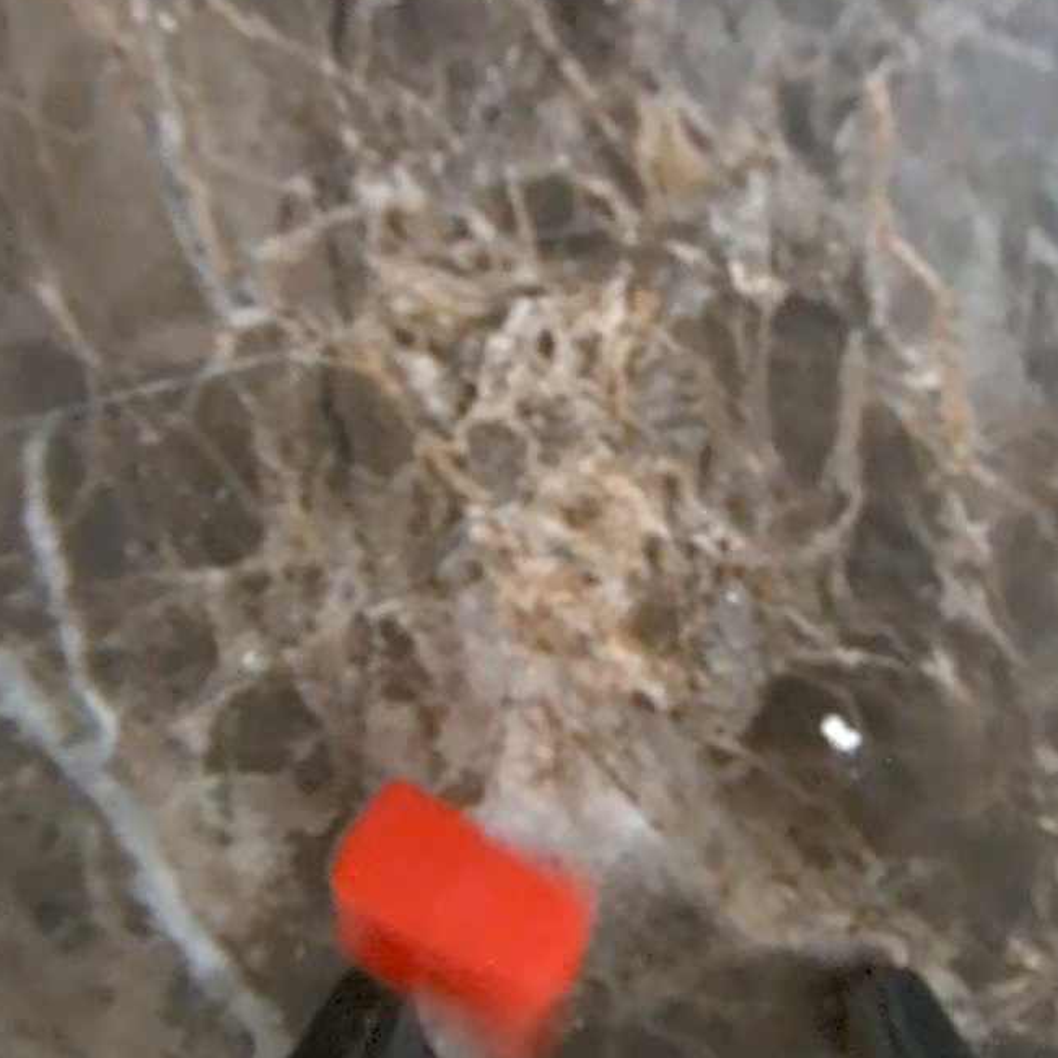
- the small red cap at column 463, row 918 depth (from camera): 8.7 cm
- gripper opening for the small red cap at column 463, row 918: 1.4 cm
